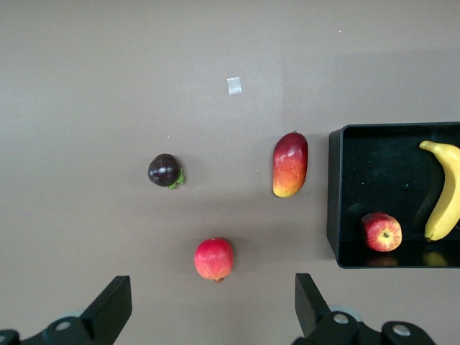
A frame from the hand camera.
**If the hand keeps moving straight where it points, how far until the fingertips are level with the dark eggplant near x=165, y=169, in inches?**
13.8 in

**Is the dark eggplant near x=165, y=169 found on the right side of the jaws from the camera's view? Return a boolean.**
false

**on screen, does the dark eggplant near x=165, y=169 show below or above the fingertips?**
above

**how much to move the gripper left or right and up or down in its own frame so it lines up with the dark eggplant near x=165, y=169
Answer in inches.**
left: 4.4 in; up: 1.7 in

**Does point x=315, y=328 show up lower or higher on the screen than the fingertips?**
lower

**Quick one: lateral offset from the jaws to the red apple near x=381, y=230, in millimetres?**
right: 276 mm

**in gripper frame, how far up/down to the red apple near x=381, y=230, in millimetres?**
down: 64 mm

